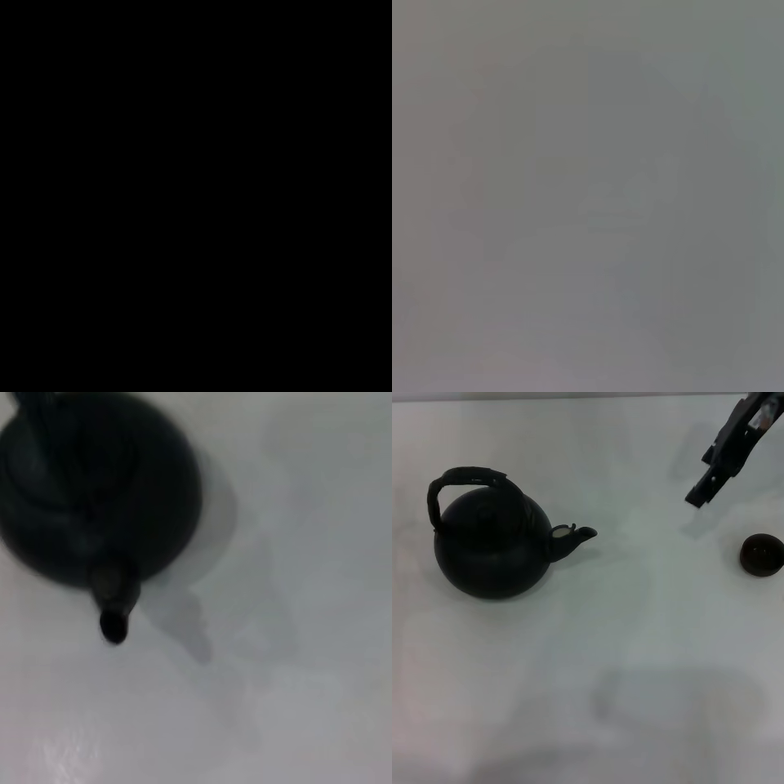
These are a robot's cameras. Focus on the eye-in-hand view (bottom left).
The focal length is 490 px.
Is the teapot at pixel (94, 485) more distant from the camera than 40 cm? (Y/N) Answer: N
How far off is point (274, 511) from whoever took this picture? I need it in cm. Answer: 32.7 cm
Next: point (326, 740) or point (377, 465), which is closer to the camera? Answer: Point (326, 740)
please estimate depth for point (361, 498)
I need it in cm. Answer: 32.2 cm
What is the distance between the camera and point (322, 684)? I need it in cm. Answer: 28.9 cm
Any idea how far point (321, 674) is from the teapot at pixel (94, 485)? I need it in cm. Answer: 16.7 cm
